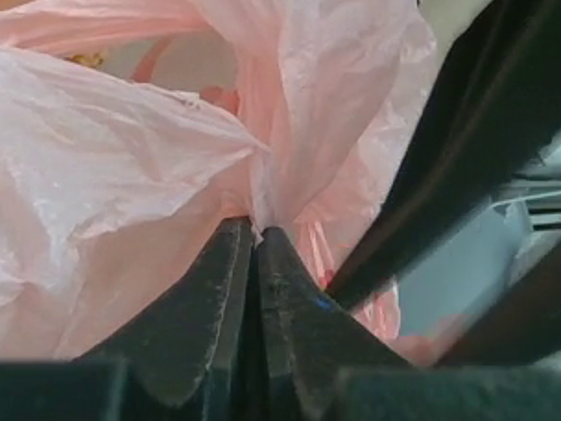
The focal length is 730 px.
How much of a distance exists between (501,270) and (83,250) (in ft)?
2.54

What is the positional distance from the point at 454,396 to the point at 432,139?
12.6 centimetres

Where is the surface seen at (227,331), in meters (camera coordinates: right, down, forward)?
(-0.007, 0.015, 0.091)

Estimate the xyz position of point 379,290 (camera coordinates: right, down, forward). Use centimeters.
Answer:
(1.8, 1.4, 13.5)

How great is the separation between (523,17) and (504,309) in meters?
0.06

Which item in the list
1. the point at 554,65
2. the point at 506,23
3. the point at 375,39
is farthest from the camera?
the point at 375,39

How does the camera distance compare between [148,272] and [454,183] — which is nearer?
[454,183]

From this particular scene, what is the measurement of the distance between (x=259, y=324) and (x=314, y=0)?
0.09 metres

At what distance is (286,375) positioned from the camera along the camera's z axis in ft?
0.25

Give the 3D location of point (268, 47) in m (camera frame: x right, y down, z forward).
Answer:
(-0.003, -0.037, 0.162)

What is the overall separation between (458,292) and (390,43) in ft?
2.00

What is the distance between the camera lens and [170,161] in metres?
0.15

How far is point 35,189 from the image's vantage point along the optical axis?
0.15 meters

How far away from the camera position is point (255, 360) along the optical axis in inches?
3.42

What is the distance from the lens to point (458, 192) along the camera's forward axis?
12.4 cm

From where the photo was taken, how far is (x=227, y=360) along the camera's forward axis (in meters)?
0.08

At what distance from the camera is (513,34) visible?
0.14 m

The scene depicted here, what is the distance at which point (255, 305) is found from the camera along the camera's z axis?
10.6 centimetres

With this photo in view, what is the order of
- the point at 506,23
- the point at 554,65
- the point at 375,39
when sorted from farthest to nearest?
1. the point at 375,39
2. the point at 506,23
3. the point at 554,65

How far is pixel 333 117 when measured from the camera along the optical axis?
16.2 centimetres

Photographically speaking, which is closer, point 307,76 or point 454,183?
point 454,183

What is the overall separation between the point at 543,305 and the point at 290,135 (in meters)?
0.06

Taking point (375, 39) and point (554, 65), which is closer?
point (554, 65)
